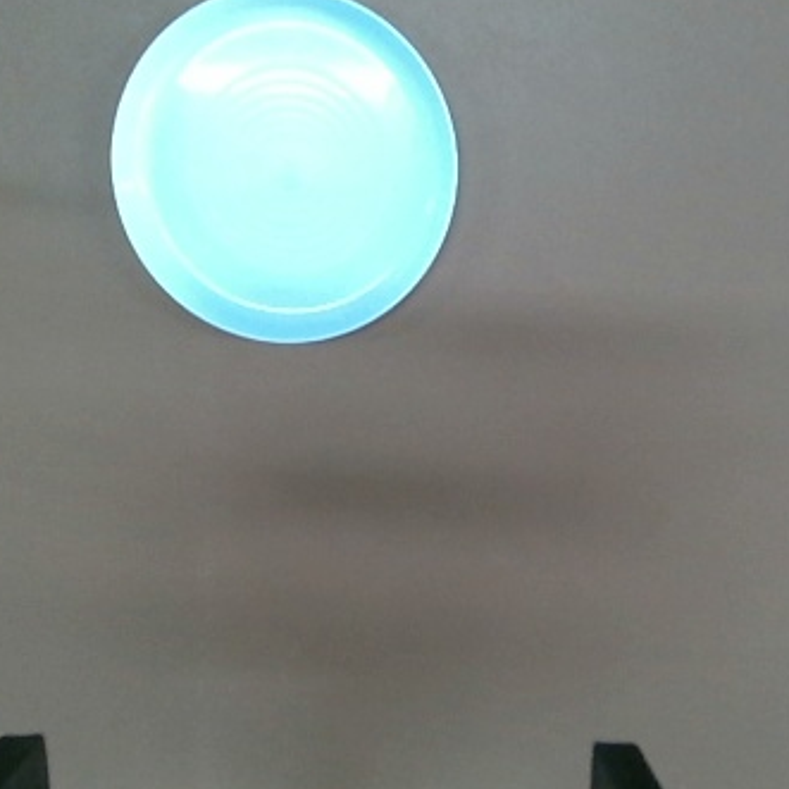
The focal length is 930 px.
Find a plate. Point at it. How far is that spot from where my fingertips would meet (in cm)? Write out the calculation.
Where the fingertips would meet: pixel (328, 766), depth ≈ 16.4 cm
Plate: pixel (284, 146), depth ≈ 50.0 cm
Forward = object depth − fingertip depth = 50.0 − 16.4 = 33.6 cm
Right of the fingertips ≈ -4.6 cm
Down from the fingertips ≈ -21.4 cm
Distance = √(forward² + right² + down²) = √(33.6² + (-4.6)² + (-21.4)²) = 40.1 cm
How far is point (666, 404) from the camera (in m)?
0.542
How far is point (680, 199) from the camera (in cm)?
50.8
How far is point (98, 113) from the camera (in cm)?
49.9
